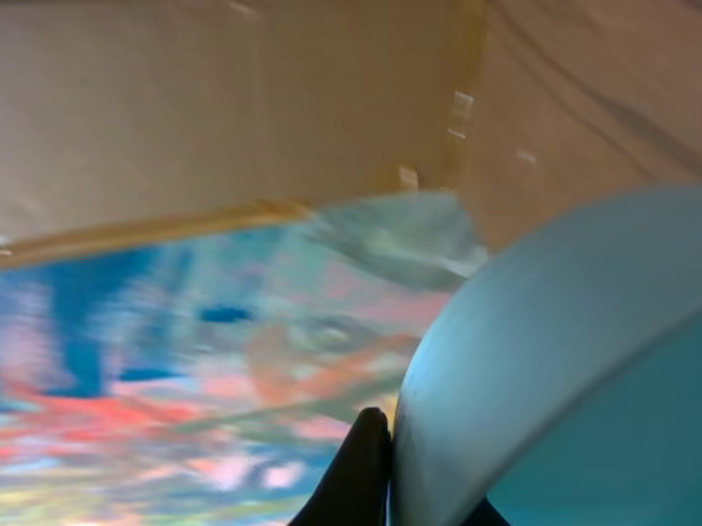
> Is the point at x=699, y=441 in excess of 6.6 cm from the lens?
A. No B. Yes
B. Yes
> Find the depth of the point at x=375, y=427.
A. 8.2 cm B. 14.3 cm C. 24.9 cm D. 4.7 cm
A. 8.2 cm
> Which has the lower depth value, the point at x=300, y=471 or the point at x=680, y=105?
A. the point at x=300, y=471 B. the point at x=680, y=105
B. the point at x=680, y=105
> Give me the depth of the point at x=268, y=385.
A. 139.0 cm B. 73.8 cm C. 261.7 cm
B. 73.8 cm
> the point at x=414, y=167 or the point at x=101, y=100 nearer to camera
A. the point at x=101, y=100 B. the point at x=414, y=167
A. the point at x=101, y=100
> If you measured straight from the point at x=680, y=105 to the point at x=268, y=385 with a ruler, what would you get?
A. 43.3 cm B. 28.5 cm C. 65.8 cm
C. 65.8 cm
